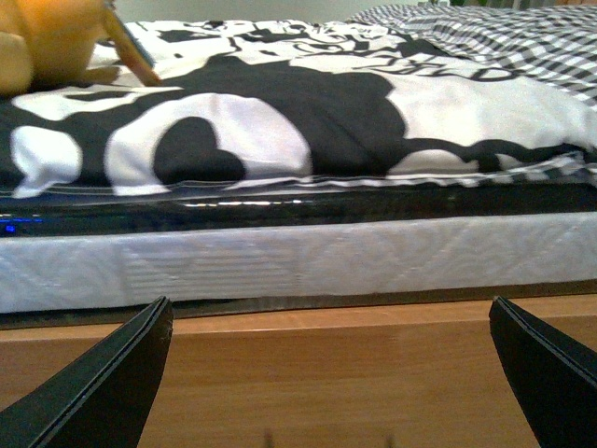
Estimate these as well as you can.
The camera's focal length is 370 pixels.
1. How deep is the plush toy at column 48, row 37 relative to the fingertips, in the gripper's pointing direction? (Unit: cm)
Along the gripper's pointing direction, the plush toy at column 48, row 37 lies ahead of the fingertips by 25.7 cm.
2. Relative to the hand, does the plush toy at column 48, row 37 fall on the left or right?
To reach the plush toy at column 48, row 37, the hand has to go left.
